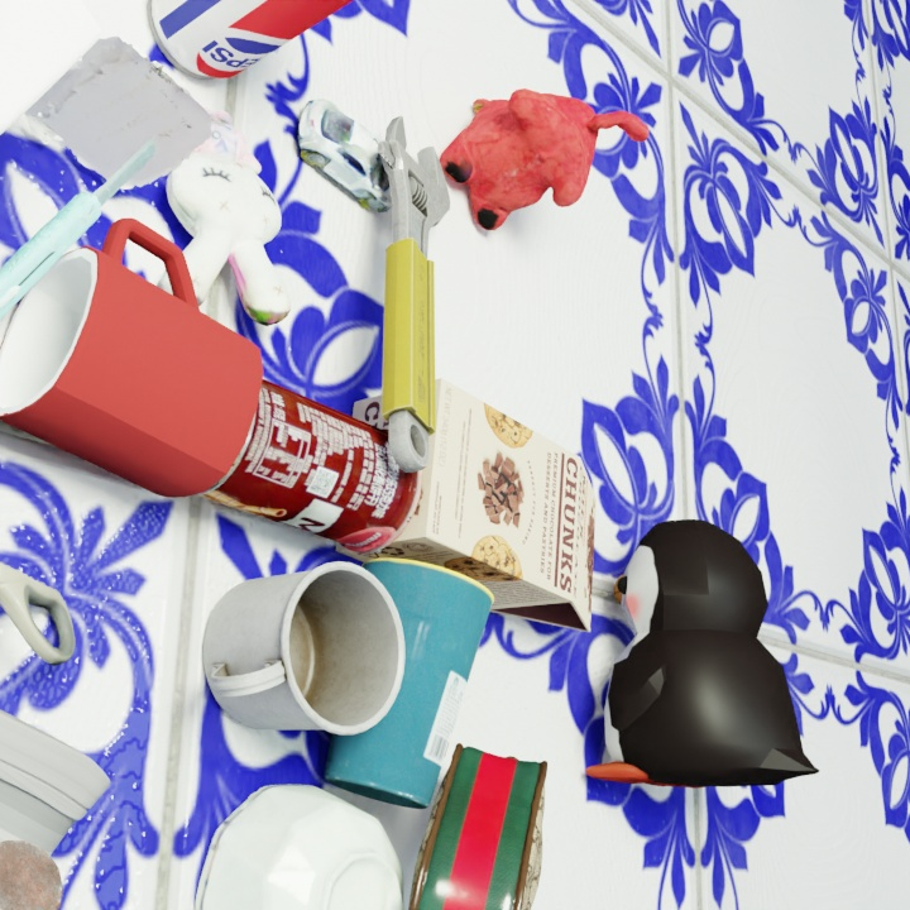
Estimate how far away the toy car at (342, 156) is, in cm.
72.2
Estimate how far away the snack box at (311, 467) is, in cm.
61.3
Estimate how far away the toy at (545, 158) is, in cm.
79.5
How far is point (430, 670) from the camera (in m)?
0.601
